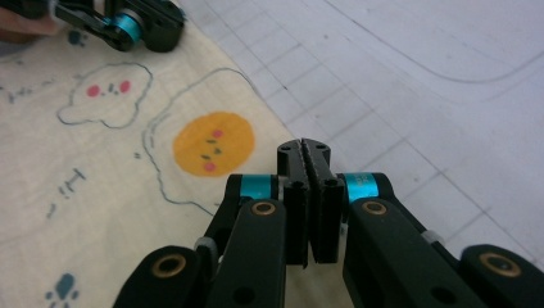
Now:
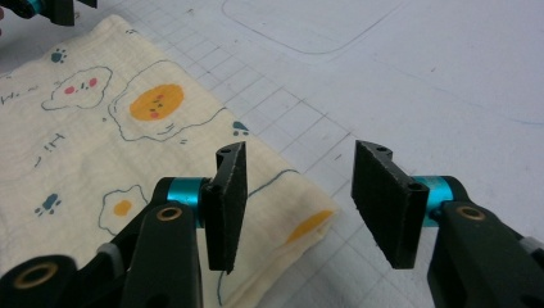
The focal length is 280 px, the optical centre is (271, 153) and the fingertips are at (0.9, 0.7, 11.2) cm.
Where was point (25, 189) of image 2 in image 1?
[34, 256]
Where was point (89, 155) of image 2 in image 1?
[117, 215]
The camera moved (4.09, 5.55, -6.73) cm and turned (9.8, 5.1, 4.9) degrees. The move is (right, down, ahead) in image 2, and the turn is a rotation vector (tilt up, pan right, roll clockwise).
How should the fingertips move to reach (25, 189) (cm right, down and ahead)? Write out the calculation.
Same point in image 1: (34, 256)
Lens distortion: small
With the camera's turn undone = (34, 256) rotated by (-9.8, -5.1, -4.9) degrees = (-25, 353)
Parallax in y = 353 - 189 = 164 px
Pixels from centre = 353 - 153 = 200 px
Depth = (focal length * move down - pixels from centre * move ahead) / parallax = (280 * 5.55 - 200 * (-6.73)) / 164 = (1554 - (-1346)) / 164 = 2900 / 164 = 17.7 cm
Right of the camera ≈ -15.8 cm
Down from the camera ≈ 2.3 cm
From the fingertips = (right, down, depth) - fingertips = (-15.8, 2.3, 17.7) - (0.9, 0.7, 11.2) = (-16.7, 1.6, 6.5) cm
Would closing now pinch that exact spot? no
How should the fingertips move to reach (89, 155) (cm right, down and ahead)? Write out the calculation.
Same point in image 1: (117, 215)
Lens distortion: small
With the camera's turn undone = (117, 215) rotated by (-9.8, -5.1, -4.9) degrees = (81, 289)
Parallax in y = 289 - 155 = 134 px
Pixels from centre = 289 - 153 = 136 px
Depth = (focal length * move down - pixels from centre * move ahead) / parallax = (280 * 5.55 - 136 * (-6.73)) / 134 = (1554 - (-915.28)) / 134 = 2469.28 / 134 = 18.4 cm
Right of the camera ≈ -12.1 cm
Down from the camera ≈ 0.2 cm
From the fingertips = (right, down, depth) - fingertips = (-12.1, 0.2, 18.4) - (0.9, 0.7, 11.2) = (-13.0, -0.5, 7.2) cm
Would closing now pinch that exact spot? no
